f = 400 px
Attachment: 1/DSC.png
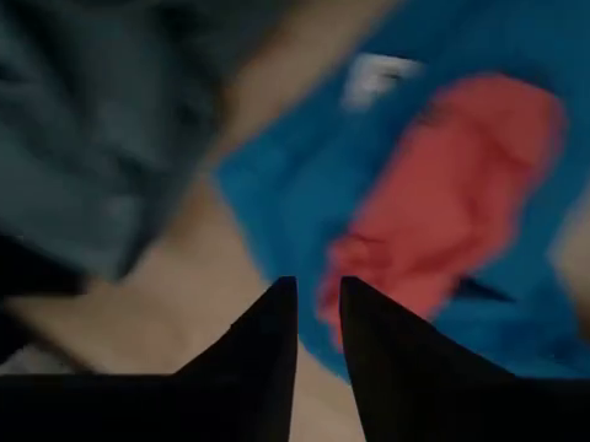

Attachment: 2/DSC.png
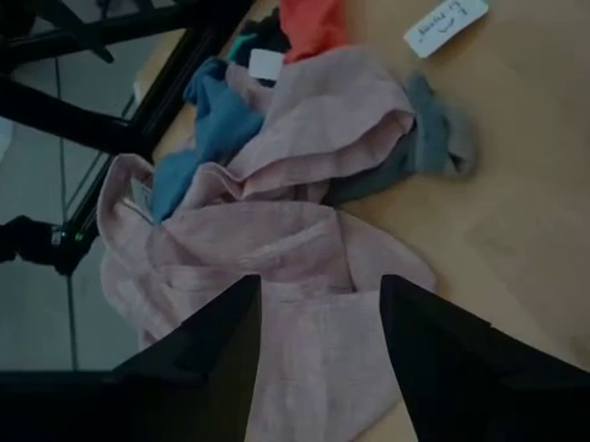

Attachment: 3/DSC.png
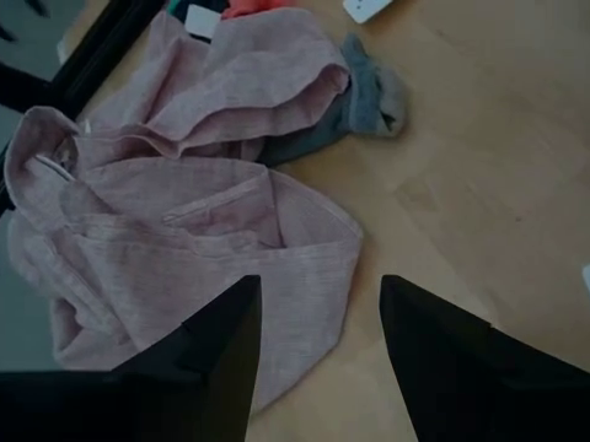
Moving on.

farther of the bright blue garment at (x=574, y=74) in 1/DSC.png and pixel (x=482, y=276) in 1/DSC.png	pixel (x=482, y=276) in 1/DSC.png
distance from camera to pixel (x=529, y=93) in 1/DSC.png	161 mm
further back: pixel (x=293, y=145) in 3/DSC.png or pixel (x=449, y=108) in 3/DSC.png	pixel (x=293, y=145) in 3/DSC.png
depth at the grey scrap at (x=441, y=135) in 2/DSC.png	247 mm
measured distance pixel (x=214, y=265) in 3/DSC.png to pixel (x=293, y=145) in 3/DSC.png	103 mm
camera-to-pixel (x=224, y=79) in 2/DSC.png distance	362 mm
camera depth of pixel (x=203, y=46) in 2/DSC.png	492 mm
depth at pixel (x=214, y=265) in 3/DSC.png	243 mm
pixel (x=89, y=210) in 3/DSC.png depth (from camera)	261 mm
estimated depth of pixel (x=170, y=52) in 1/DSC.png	193 mm
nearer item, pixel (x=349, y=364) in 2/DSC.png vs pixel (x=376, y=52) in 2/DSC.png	pixel (x=349, y=364) in 2/DSC.png
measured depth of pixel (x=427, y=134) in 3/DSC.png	247 mm
